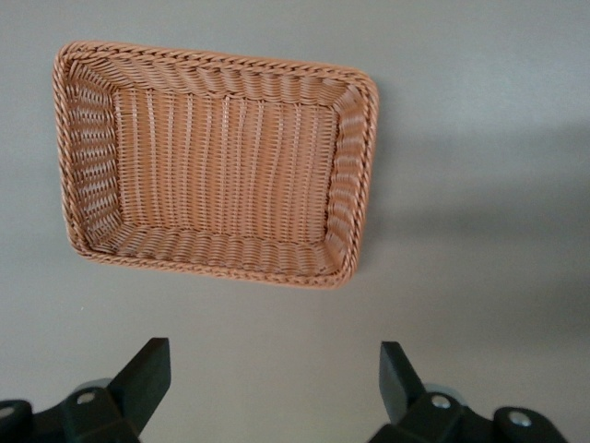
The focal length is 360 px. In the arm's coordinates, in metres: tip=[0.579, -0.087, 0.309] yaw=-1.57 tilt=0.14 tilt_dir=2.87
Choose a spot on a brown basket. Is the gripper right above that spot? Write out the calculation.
Brown basket: pixel (83, 166)
Spot straight below the gripper: (299, 220)
Error right in the picture ≈ -0.251 m
Error up in the picture ≈ 0.076 m
Picture right, in the arm's axes = (cos(yaw), sin(yaw)) = (cos(-1.57), sin(-1.57)) = (0.001, -1.000)
Picture up, in the arm's axes = (-sin(yaw), cos(yaw)) = (1.000, 0.001)
Move = error right × picture right + error up × picture up = -0.251 × (0.001, -1.000) + 0.076 × (1.000, 0.001) = (0.076, 0.251) m
New position = tip + move = (0.579, -0.087) + (0.076, 0.251) = (0.655, 0.164) m
Length of the move = √(0.076² + 0.251²) = 0.262 m
Lined up (within 0.02 m)? 0.262 ≥ 0.02, so no
